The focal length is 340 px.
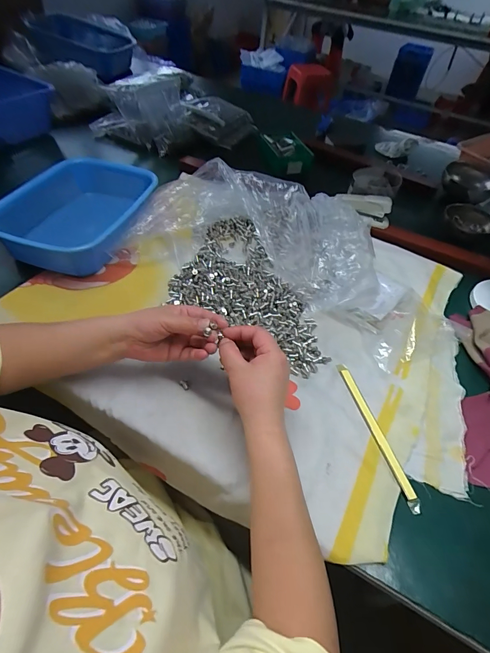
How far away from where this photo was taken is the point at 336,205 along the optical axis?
571 millimetres

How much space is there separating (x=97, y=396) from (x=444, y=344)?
0.514m

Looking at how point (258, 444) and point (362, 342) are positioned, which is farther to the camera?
point (362, 342)

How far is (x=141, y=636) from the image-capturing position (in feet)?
0.686

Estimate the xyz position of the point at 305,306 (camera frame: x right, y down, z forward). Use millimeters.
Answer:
(100, -33, 564)

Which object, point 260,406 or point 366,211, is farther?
point 366,211

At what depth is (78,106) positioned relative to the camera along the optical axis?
1047mm

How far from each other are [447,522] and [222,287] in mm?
430

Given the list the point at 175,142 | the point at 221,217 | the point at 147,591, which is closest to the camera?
the point at 147,591

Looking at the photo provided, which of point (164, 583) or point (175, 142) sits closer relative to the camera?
point (164, 583)

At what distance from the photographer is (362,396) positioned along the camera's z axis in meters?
0.477

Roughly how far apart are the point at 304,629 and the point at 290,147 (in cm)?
92.3

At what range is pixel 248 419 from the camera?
343 millimetres

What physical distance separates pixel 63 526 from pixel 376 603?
3.034ft

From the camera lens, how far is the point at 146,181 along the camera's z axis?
27.69 inches

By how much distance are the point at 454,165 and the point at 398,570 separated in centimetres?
87.0

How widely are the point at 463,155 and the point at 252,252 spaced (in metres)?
0.661

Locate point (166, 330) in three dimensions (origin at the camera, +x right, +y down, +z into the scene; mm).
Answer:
(-92, 5, 402)

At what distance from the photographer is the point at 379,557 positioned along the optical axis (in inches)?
13.66

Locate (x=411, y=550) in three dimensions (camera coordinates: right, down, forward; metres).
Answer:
(0.174, 0.234, 0.360)

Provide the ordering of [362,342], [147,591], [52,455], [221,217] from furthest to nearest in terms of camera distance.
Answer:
[221,217] > [362,342] > [52,455] > [147,591]

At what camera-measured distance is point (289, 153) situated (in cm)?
87.3

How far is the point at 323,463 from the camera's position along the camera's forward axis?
0.408m
